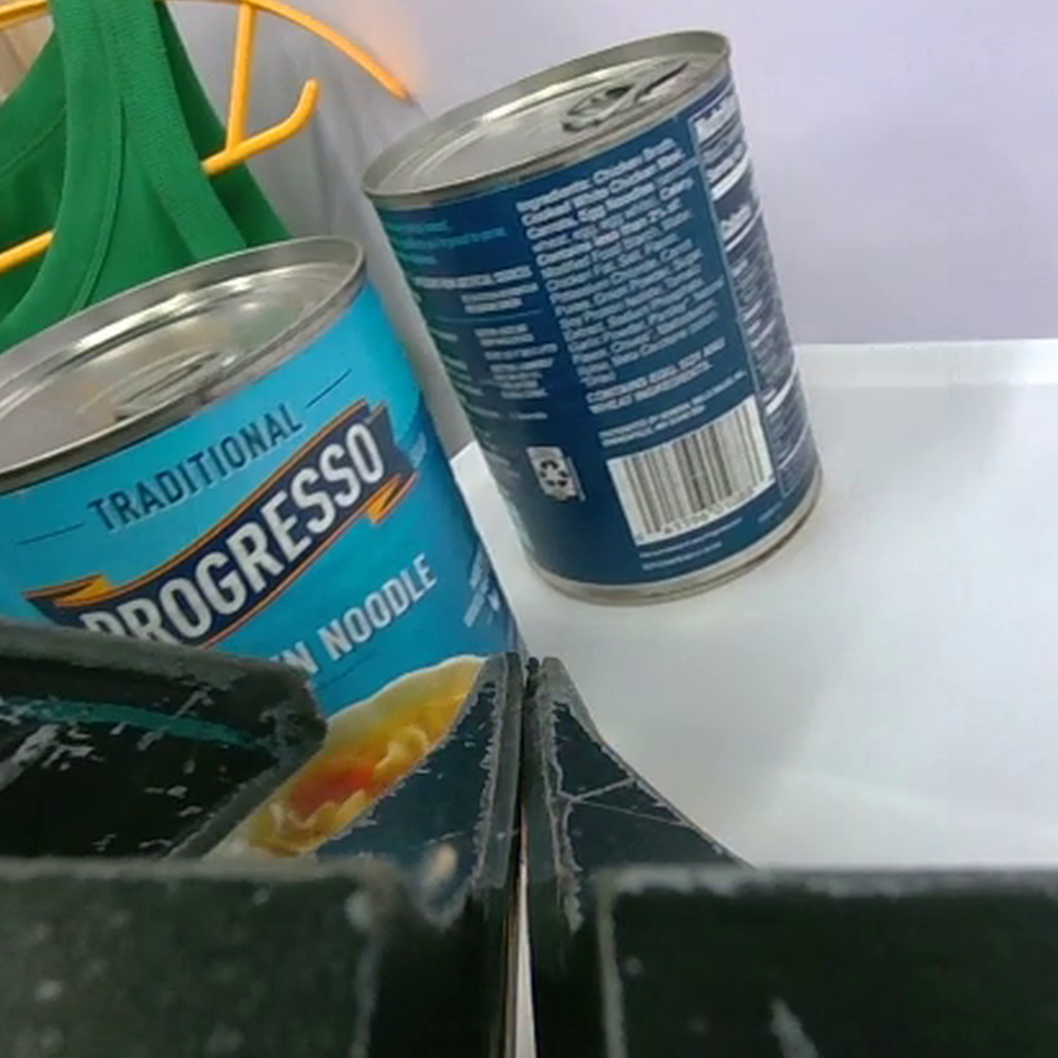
> Measure the width of the tall blue-label can @ (573, 224) from the image.
(A) 4.9 cm
(B) 3.1 cm
(C) 12.1 cm
(D) 7.7 cm
D
> So how long's the tall blue-label can @ (573, 224)?
(A) 6.0 cm
(B) 20.0 cm
(C) 8.9 cm
(D) 13.4 cm
D
> Give me the depth of the tall blue-label can @ (573, 224).
(A) 19.5 cm
(B) 64.8 cm
(C) 118.1 cm
(D) 35.6 cm
A
